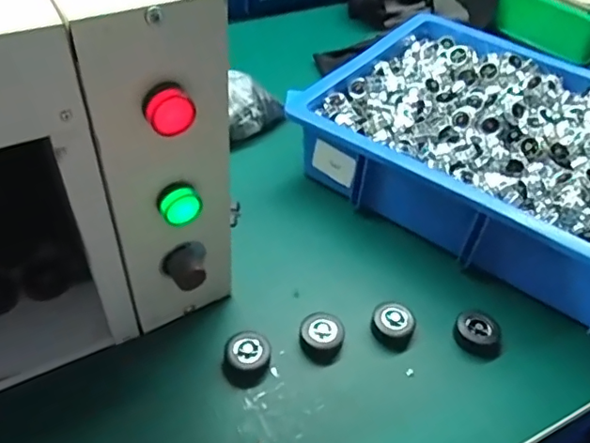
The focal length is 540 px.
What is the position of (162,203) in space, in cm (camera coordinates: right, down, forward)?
(-9.0, -1.2, 36.3)

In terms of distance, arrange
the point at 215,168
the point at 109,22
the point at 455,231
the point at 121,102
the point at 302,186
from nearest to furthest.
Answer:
the point at 109,22 < the point at 121,102 < the point at 215,168 < the point at 455,231 < the point at 302,186

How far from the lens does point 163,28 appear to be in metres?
0.286

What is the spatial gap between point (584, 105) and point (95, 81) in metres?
0.496

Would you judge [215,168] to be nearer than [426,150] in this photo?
Yes

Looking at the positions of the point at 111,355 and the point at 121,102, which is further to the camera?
the point at 111,355

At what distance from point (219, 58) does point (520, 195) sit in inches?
12.33

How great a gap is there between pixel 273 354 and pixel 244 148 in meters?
0.265

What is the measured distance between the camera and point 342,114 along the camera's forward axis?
0.552 meters

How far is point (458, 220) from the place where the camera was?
0.491m

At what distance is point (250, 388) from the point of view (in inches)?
16.88

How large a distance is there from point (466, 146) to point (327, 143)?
13.6 centimetres

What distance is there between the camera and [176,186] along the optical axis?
14.36 inches

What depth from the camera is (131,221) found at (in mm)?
366

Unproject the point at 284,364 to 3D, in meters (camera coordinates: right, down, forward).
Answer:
(-0.009, 0.119, 0.445)

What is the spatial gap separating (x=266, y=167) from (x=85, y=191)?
0.978 feet

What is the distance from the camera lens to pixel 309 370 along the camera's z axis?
0.444 metres

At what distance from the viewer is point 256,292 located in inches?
19.48

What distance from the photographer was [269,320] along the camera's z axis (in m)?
0.477

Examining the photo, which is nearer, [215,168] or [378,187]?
[215,168]

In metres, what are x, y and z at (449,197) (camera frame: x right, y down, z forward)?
(0.137, -0.021, 0.477)

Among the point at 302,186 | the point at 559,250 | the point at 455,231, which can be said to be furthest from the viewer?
the point at 302,186

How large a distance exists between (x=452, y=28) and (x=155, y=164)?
49.9cm
